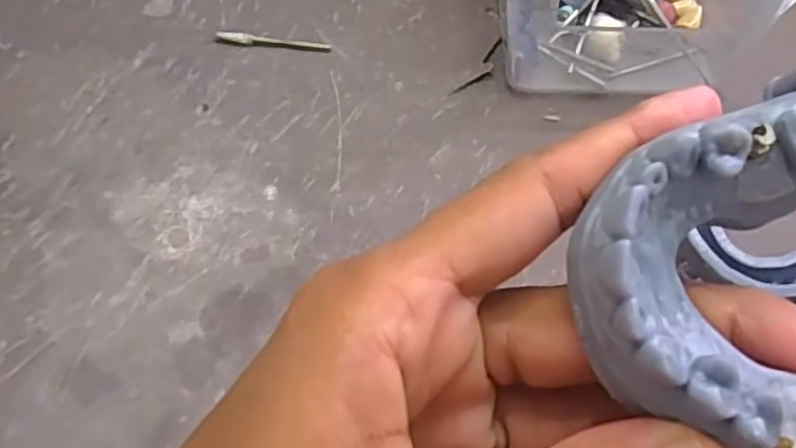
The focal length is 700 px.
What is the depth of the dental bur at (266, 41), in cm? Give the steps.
Edge pixels: (214, 36), (331, 51)
Actual span: about 4.6 cm
Span in pixels = sqrt((331 - 214)^2 + (51 - 36)^2) = 118 px
Distance = focal length * actual span / span in pixels = 700 * 4.6 / 118 = 27.3 cm
